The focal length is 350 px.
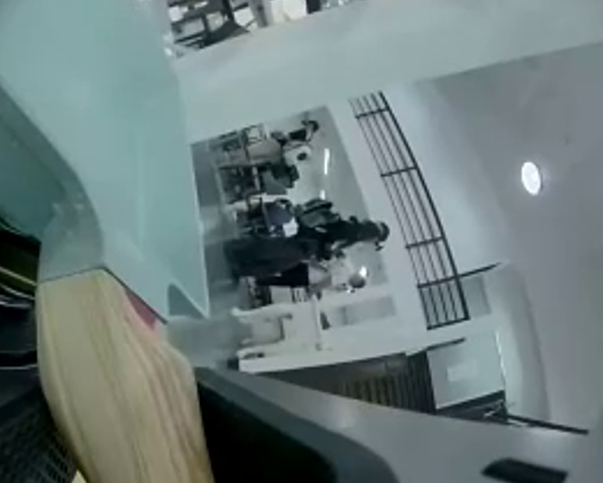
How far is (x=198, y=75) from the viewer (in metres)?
1.042

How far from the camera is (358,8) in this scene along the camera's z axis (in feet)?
3.591

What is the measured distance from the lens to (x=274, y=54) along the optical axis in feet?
3.456

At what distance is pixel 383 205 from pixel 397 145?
1.184m

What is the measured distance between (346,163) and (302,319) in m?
4.531

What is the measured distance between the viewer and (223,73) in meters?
1.042

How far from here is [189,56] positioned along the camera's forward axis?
1.068 metres

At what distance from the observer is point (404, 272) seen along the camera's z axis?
6.388 m

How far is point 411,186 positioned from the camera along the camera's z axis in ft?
21.879

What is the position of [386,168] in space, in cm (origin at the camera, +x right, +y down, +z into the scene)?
(155.6, -127.3, 671.6)

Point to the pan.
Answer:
[61, 68]

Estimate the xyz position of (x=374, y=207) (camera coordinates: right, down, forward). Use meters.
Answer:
(1.280, -0.569, 6.579)

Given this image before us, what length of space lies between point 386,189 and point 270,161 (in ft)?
8.875

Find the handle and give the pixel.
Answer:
(128, 449)

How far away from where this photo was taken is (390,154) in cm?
677.6

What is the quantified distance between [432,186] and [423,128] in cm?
110.4
